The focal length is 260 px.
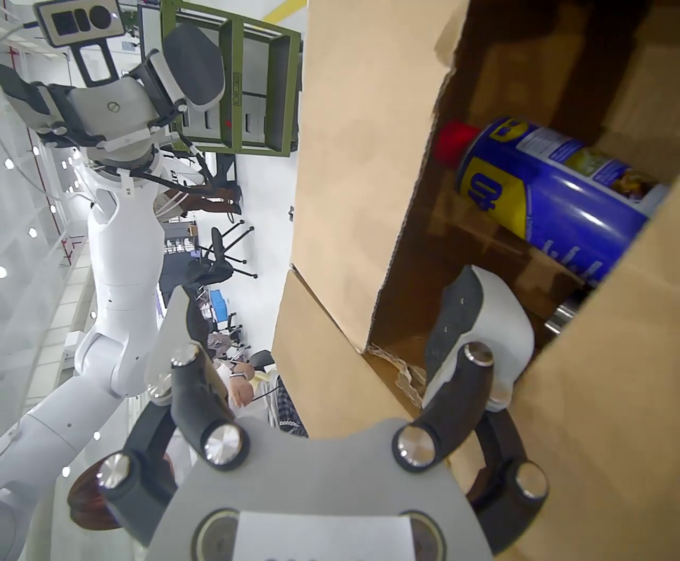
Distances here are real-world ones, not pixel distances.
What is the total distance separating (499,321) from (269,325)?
9.833ft

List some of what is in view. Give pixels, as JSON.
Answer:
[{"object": "blue spray can", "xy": [552, 196]}]

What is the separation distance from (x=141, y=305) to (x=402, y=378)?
0.40m

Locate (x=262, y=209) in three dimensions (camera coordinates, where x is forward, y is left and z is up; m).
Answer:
(2.594, 0.703, 0.648)

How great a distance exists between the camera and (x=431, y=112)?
0.09 meters

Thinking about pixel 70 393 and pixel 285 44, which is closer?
pixel 70 393

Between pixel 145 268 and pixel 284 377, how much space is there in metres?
0.26

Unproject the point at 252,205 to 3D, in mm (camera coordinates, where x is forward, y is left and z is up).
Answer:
(2812, 868, 745)

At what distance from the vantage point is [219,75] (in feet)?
0.63

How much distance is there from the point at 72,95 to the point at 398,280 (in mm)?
282

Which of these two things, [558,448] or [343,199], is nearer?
[558,448]

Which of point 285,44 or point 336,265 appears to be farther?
point 285,44

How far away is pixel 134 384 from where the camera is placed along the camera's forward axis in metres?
0.40

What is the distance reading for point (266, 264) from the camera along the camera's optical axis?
2.73 m

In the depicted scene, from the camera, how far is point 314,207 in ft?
0.58

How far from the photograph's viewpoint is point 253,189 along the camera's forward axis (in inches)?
108.09

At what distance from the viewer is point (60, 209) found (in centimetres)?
483.4

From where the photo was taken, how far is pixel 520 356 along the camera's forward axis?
75 mm
